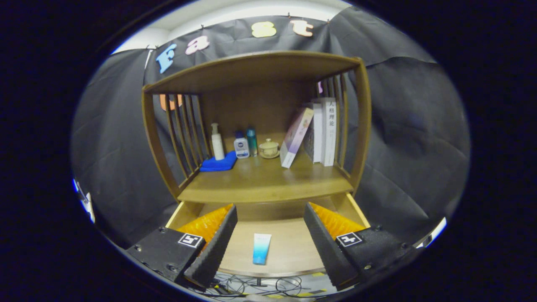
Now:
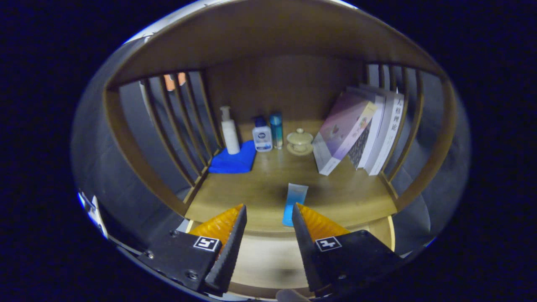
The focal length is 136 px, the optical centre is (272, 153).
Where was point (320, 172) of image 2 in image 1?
[282, 165]
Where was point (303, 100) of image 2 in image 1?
[270, 117]
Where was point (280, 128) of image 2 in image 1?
[254, 139]
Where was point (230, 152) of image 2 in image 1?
[216, 158]
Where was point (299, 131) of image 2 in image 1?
[268, 140]
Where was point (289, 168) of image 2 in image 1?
[261, 166]
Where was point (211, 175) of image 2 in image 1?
[201, 173]
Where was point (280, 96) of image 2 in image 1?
[253, 115]
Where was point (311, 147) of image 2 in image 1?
[278, 152]
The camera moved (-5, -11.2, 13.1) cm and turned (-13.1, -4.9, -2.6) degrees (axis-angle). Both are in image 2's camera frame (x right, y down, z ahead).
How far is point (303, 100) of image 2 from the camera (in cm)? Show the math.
Match in image 1: (270, 117)
Lens distortion: too large to triangulate
Depth by eye ~ 38.9 cm
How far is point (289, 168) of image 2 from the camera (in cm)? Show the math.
Match in image 1: (261, 166)
Lens distortion: small
With the camera's turn undone = (261, 166) rotated by (13.1, 4.9, 2.6) degrees = (273, 135)
Disparity in y = 135 - 168 = -33 px
Pixels from centre = 135 - 153 = -18 px
Depth = (focal length * move down - pixels from centre * move ahead) / disparity = (136 * (-11.2) - (-18) * 13.1) / (-33) = (-1523.2 - (-235.8)) / (-33) = -1287.4 / (-33) = 39.0 cm
